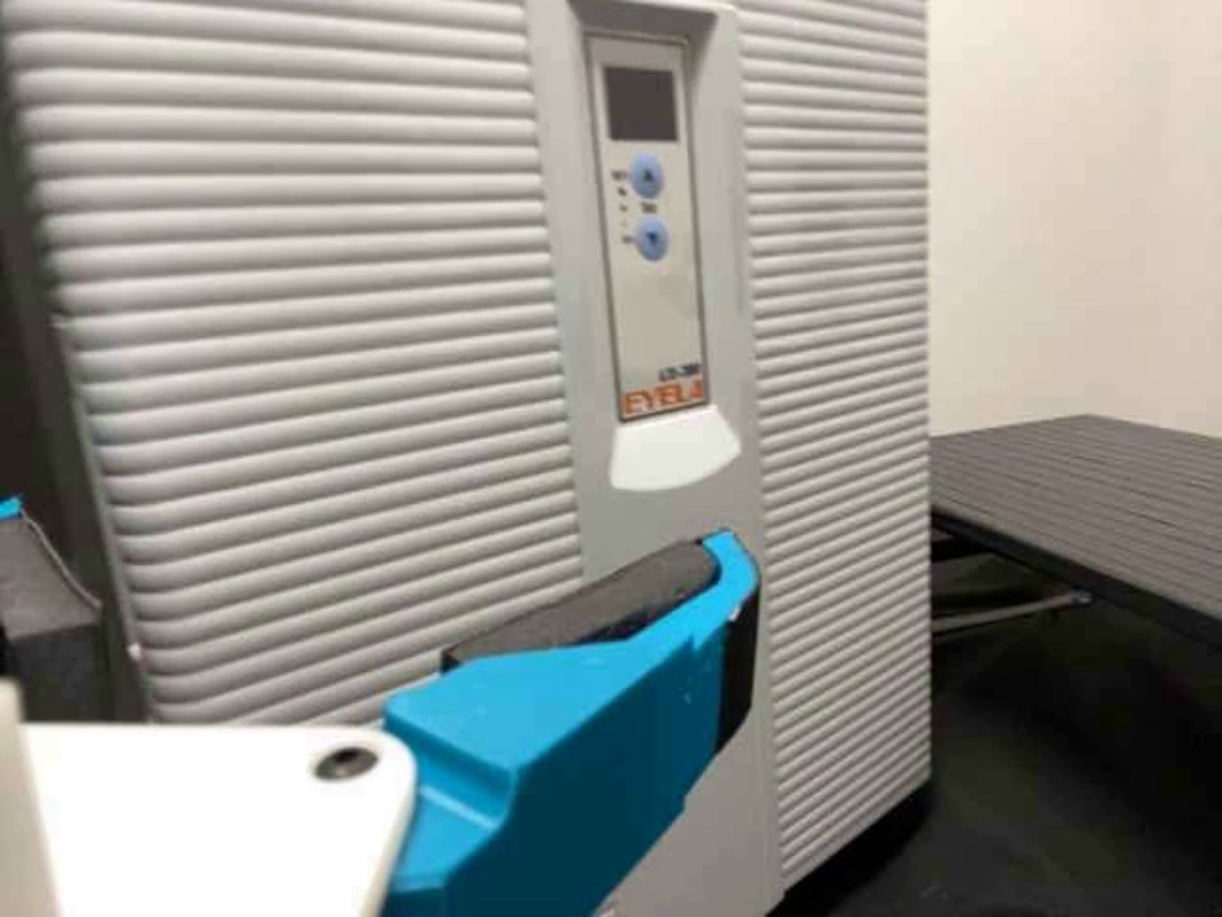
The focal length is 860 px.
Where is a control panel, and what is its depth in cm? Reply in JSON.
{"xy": [653, 285], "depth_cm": 26.4}
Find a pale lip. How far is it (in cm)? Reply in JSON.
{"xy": [673, 449], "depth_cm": 27.5}
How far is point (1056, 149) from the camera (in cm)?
65.3
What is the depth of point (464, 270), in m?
0.228
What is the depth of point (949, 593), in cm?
61.2
